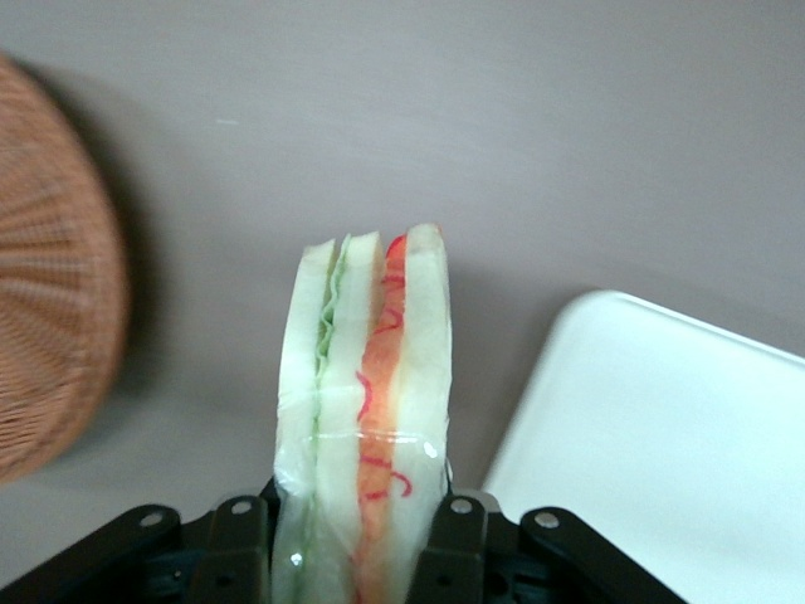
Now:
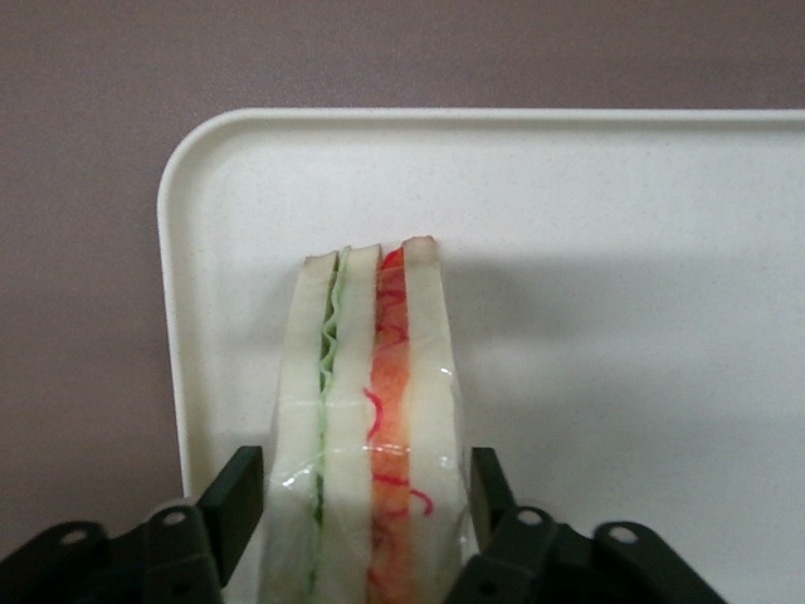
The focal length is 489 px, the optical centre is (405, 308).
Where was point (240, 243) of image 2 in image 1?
[576, 341]
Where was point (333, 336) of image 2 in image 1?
moved
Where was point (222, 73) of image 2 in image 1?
[604, 256]
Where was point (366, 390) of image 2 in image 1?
moved
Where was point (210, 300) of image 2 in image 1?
[547, 362]
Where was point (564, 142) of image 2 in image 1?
[757, 350]
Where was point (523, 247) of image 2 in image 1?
[714, 392]
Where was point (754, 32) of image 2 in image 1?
out of view
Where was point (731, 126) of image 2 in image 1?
out of view
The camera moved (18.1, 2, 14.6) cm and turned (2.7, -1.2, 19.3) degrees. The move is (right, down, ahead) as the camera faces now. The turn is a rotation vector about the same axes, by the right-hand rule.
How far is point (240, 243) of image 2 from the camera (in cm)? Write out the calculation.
Match in image 1: (576, 341)
Lens distortion: small
With the camera's turn undone = (576, 341) rotated by (-2.7, 1.2, -19.3) degrees = (593, 303)
Disparity in x = 593 - 240 = 353 px
Pixels from centre = 593 - 405 = 188 px
Depth = (focal length · move right - pixels from centre · move ahead) / disparity = (489 · 18.1 - 188 · 14.6) / 353 = (8850.9 - 2744.8) / 353 = 6106.1 / 353 = 17.3 cm
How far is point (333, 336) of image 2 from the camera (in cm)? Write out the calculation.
Match in image 1: it moved, so can't triangulate
Depth by eye ≈ 14.7 cm
